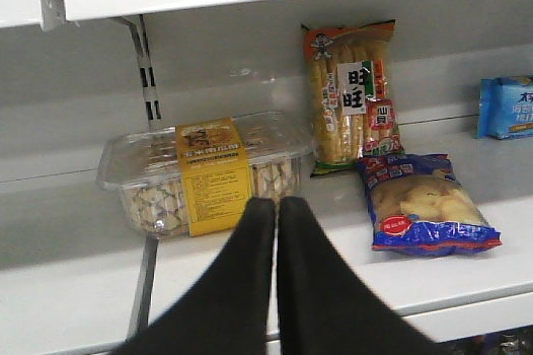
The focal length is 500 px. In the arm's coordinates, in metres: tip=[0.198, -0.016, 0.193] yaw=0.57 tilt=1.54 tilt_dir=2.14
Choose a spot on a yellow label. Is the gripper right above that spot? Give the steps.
Yellow label: at (213, 162)
Going straight down, the gripper lands: below the image
Offset right in the image ~ -0.081 m
Offset up in the image ~ 0.363 m
Image right, in the arm's axes = (cos(yaw), sin(yaw)) = (cos(0.57), sin(0.57)) = (0.842, 0.540)
Image up, in the arm's axes = (-sin(yaw), cos(yaw)) = (-0.540, 0.842)
Move = offset right * image right + offset up * image up = -0.081 * (0.842, 0.540) + 0.363 * (-0.540, 0.842) = (-0.264, 0.262) m
Target = tip + move = (0.198, -0.016) + (-0.264, 0.262) = (-0.066, 0.246) m
Distance to move = sqrt((-0.264)**2 + 0.262**2) = 0.372 m
Lined up (within 0.02 m)? 0.372 >= 0.02, so no
